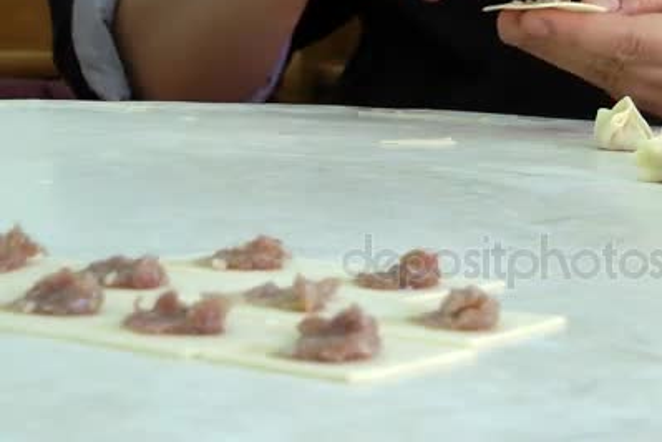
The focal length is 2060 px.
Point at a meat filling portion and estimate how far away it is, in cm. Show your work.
Position in the image: (180, 316)
Endpoints: (123, 321), (229, 309)
Size in pixels = √((229 - 123)² + (321 - 309)²) = 107 px
Real size ≈ 3.7 cm
Distance = focal length · real size / size in pixels = 2060 · 3.7 / 107 = 71.2 cm
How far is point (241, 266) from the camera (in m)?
0.812
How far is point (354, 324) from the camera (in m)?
0.696
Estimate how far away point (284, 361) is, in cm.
68.6
